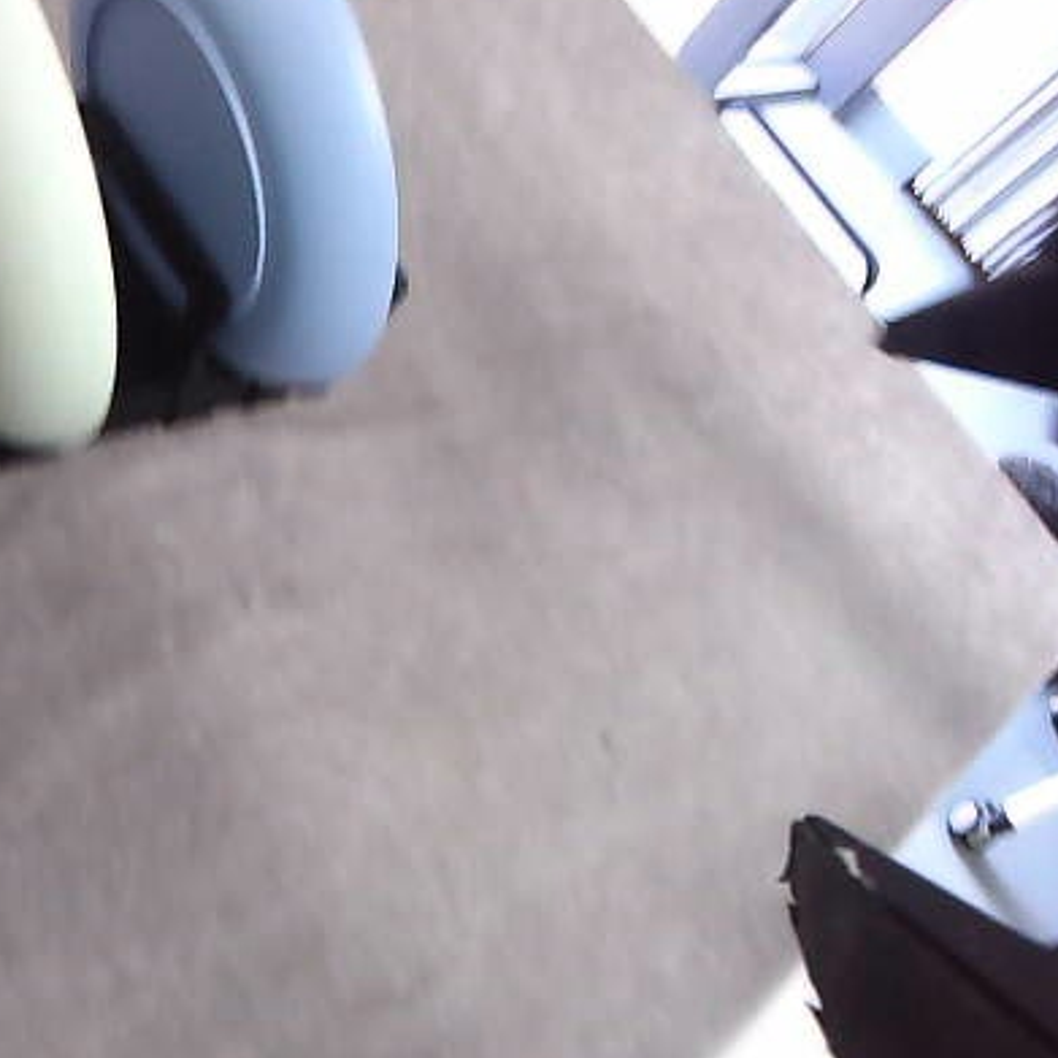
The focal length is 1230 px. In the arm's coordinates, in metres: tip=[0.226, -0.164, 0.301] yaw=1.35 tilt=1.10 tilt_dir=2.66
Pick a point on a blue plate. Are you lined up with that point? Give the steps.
Blue plate: pixel (242, 133)
Where the gripper would land if lowered straight down: below the image
Error right in the image ≈ 0.010 m
Error up in the image ≈ 0.298 m
Image right, in the arm's axes = (cos(yaw), sin(yaw)) = (cos(1.35), sin(1.35)) = (0.219, 0.976)
Image up, in the arm's axes = (-sin(yaw), cos(yaw)) = (-0.976, 0.219)
Move = error right · image right + error up · image up = 0.010 · (0.219, 0.976) + 0.298 · (-0.976, 0.219) = (-0.289, 0.075) m
Target = tip + move = (0.226, -0.164) + (-0.289, 0.075) = (-0.063, -0.089) m
Length of the move = √((-0.289)² + 0.075²) = 0.299 m
Lined up (within 0.02 m)? 0.299 ≥ 0.02, so no
